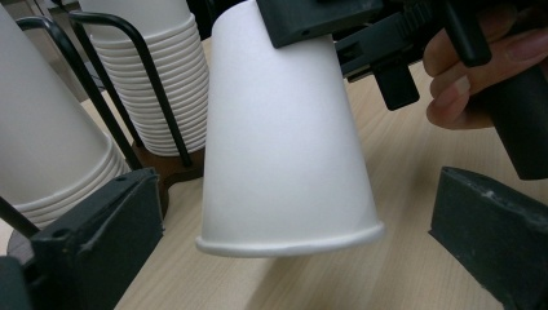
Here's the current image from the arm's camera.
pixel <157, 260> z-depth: 0.181 metres.
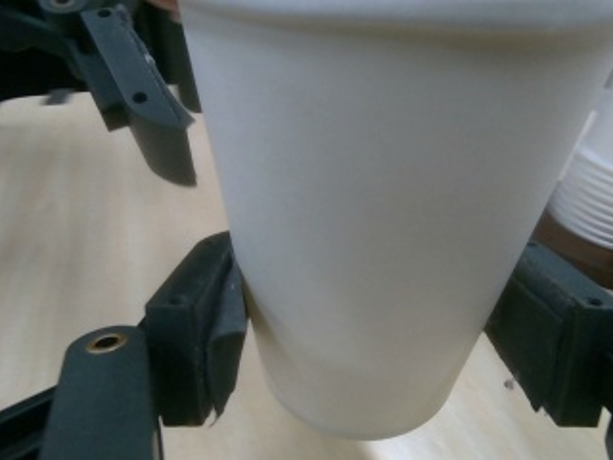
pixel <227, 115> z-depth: 0.054 metres.
